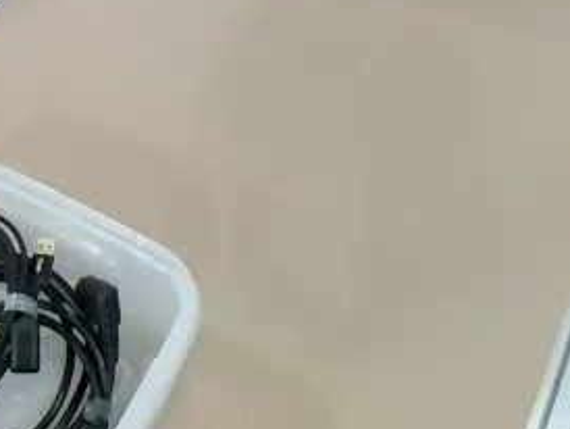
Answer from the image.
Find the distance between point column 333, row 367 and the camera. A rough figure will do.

0.52 meters.

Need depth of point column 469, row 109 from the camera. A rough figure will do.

0.65 meters.

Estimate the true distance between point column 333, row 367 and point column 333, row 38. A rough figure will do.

0.32 meters.

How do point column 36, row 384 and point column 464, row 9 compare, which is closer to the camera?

Point column 36, row 384.

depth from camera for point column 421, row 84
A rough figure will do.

0.66 meters.

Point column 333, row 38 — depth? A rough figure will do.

0.69 meters.

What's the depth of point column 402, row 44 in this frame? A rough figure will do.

0.69 meters.

